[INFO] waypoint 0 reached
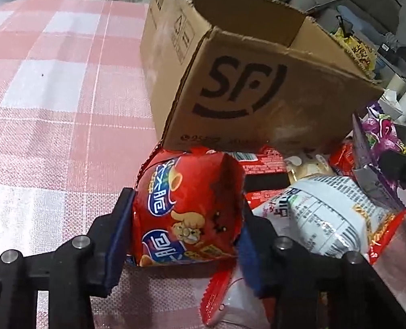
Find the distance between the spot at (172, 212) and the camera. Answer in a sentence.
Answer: The estimated depth of the spot at (172, 212) from the camera is 9.9 cm.
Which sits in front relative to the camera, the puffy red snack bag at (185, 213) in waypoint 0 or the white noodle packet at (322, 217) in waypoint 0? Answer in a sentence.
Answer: Of the puffy red snack bag at (185, 213) in waypoint 0 and the white noodle packet at (322, 217) in waypoint 0, the lower depth value goes to the puffy red snack bag.
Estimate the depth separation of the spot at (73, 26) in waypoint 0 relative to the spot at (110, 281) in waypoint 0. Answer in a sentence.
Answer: The distance from the camera to the spot at (73, 26) in waypoint 0 minus the distance to the spot at (110, 281) in waypoint 0 comes out to 24.9 cm.
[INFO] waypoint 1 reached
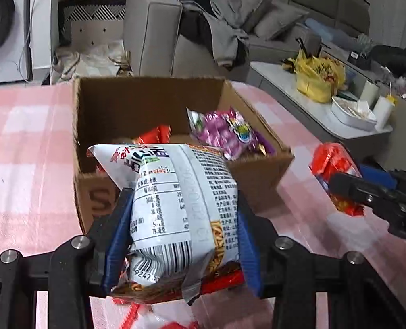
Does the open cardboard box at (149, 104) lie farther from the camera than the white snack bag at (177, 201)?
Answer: Yes.
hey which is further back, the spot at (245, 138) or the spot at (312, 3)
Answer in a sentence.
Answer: Comparing the spot at (312, 3) and the spot at (245, 138), the more distant object is the spot at (312, 3).
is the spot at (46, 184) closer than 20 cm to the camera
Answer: No.
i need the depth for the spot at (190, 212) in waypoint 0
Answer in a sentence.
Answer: The distance from the camera to the spot at (190, 212) in waypoint 0 is 9.7 cm.
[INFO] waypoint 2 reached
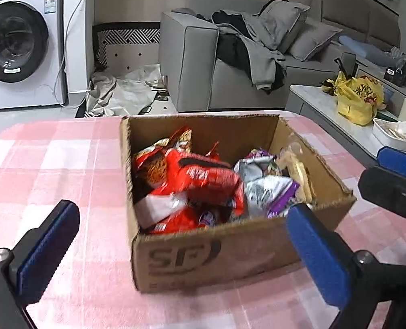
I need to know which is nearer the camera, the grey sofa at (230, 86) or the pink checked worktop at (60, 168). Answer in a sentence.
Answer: When the grey sofa at (230, 86) and the pink checked worktop at (60, 168) are compared by distance to the camera, the closer is the pink checked worktop.
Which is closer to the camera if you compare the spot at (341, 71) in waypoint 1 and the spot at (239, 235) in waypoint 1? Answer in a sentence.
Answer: Of the spot at (341, 71) in waypoint 1 and the spot at (239, 235) in waypoint 1, the lower depth value goes to the spot at (239, 235) in waypoint 1.
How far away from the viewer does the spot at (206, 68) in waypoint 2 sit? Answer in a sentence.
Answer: The estimated depth of the spot at (206, 68) in waypoint 2 from the camera is 137.2 cm.
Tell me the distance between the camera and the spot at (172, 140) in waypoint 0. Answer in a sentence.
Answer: The camera sees the spot at (172, 140) in waypoint 0 at a depth of 21.6 cm.
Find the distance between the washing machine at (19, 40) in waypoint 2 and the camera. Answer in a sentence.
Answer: Along the camera's viewing axis, the washing machine at (19, 40) in waypoint 2 is 113.0 cm out.
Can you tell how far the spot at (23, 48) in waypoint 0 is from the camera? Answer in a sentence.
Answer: The distance from the camera to the spot at (23, 48) in waypoint 0 is 24.7 cm.
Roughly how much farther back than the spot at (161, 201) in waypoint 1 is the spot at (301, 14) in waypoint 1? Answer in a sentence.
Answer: The front-to-back separation from the spot at (161, 201) in waypoint 1 back to the spot at (301, 14) in waypoint 1 is 190.6 cm.
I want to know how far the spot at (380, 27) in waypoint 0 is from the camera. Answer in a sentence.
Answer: Along the camera's viewing axis, the spot at (380, 27) in waypoint 0 is 279.4 cm out.
